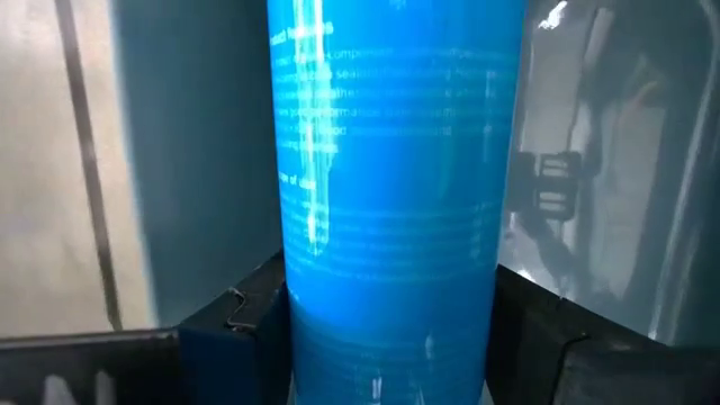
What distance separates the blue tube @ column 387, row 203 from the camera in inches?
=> 2.4 inches.
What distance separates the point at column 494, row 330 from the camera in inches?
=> 3.1 inches.
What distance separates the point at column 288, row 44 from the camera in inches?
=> 2.3 inches.
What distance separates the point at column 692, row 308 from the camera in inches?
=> 6.3 inches.
